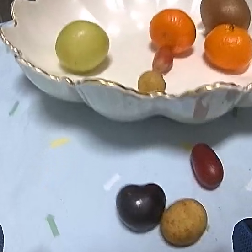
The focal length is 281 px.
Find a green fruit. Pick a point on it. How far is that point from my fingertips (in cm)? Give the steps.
Where the fingertips would meet: at (117, 213), depth ≈ 13.1 cm
Green fruit: at (82, 45), depth ≈ 22.7 cm
Forward = object depth - fingertip depth = 22.7 - 13.1 = 9.6 cm
Right of the fingertips ≈ -3.0 cm
Down from the fingertips ≈ -11.5 cm
Total distance = √(forward² + right² + down²) = √(9.6² + (-3.0)² + (-11.5)²) = 15.3 cm
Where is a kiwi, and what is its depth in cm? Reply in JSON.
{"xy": [225, 9], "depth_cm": 24.6}
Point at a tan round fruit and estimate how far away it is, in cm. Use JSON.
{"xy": [183, 222], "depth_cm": 14.3}
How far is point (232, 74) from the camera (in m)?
0.240
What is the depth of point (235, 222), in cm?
16.0
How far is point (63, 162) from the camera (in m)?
0.201
